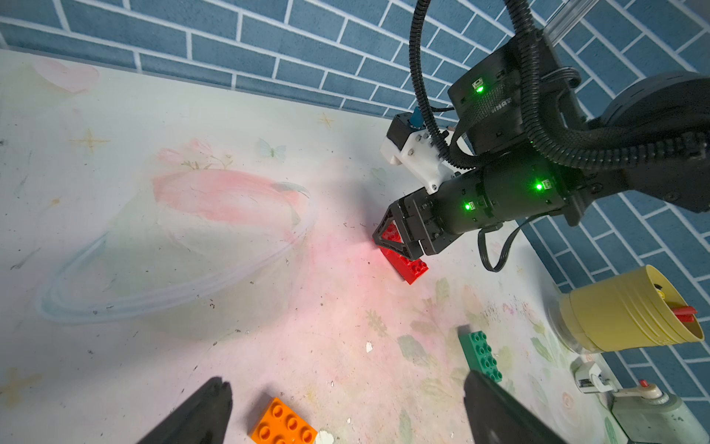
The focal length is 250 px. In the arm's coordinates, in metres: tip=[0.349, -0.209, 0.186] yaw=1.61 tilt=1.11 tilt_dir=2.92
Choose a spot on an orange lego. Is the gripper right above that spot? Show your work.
Orange lego: at (284, 424)
Spot straight below the gripper: (260, 398)
Offset right in the image ≈ 0.020 m
Offset up in the image ≈ -0.018 m
Image right, in the arm's axes = (cos(yaw), sin(yaw)) = (cos(1.61), sin(1.61)) = (-0.039, 0.999)
Image up, in the arm's axes = (-sin(yaw), cos(yaw)) = (-0.999, -0.039)
Move = offset right × image right + offset up × image up = 0.020 × (-0.039, 0.999) + (-0.018) × (-0.999, -0.039) = (0.017, 0.021) m
Target = tip + move = (0.349, -0.209) + (0.017, 0.021) = (0.366, -0.188) m
Length of the move = √(0.017² + 0.021²) = 0.027 m
Lined up (within 0.02 m)? 0.027 ≥ 0.02, so no
